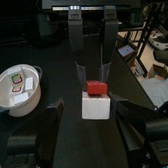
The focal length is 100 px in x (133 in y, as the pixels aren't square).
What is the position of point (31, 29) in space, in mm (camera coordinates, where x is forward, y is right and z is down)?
(473, -243, -194)

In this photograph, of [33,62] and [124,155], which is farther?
[33,62]

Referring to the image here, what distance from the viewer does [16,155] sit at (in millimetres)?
69

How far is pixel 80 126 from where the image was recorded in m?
0.297

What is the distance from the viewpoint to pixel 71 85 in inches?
14.54

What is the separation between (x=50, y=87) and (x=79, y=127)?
0.148 m

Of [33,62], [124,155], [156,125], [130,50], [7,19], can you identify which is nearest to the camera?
[156,125]

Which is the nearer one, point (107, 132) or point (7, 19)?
point (107, 132)

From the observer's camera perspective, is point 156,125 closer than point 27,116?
Yes

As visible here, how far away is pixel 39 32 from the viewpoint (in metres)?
0.470

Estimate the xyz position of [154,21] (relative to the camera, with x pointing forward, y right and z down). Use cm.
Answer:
(132.5, 91.4, -62.1)

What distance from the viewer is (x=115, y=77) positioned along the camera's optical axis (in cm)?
41.0

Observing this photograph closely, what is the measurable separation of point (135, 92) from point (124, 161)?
19.4cm

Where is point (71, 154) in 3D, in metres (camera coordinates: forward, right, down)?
(0.259, -0.033, 0.131)

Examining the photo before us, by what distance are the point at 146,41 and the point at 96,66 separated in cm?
146.4

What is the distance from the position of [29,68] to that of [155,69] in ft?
5.711

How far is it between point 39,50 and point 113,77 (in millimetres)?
329

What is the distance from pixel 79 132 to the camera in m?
0.287

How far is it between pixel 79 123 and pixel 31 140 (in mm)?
239

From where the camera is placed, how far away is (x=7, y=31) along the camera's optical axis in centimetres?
49.4

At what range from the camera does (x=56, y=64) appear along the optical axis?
1.367 ft

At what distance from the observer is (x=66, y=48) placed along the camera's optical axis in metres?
0.474

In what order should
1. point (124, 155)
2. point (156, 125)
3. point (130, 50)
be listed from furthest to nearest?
1. point (130, 50)
2. point (124, 155)
3. point (156, 125)
